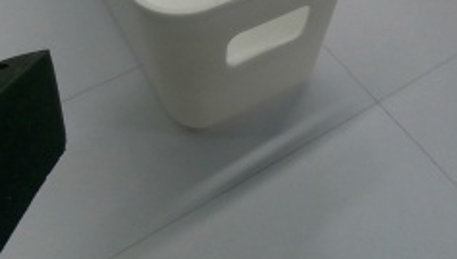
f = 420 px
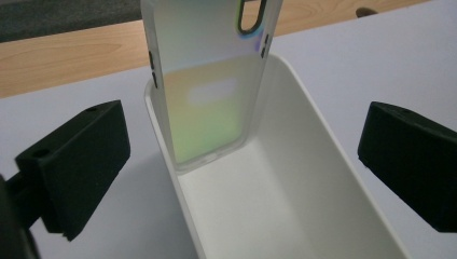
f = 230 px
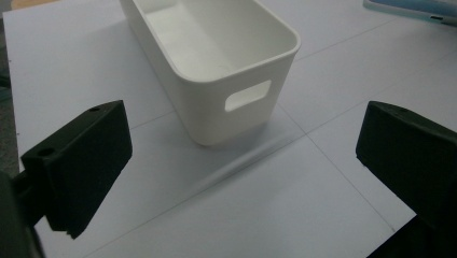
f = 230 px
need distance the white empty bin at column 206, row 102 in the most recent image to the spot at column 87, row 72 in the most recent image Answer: approximately 7.9 inches
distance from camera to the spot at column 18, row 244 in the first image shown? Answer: approximately 7.8 inches
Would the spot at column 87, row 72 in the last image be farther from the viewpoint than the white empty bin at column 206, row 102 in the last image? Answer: yes
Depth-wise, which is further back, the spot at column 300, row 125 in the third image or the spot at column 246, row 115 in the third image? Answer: the spot at column 300, row 125 in the third image
